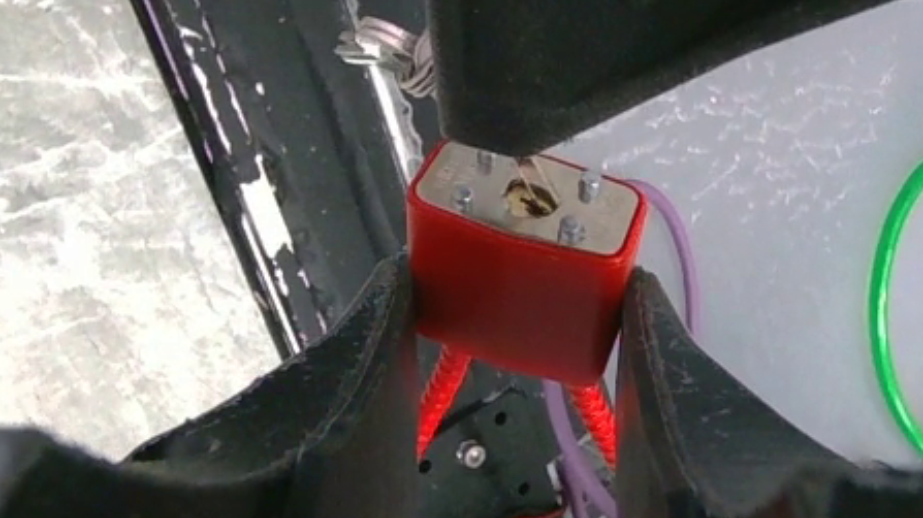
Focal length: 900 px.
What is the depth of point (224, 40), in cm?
31.9
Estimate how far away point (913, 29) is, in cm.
55.7
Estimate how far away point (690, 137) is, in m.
0.456
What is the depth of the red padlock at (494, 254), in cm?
12.9
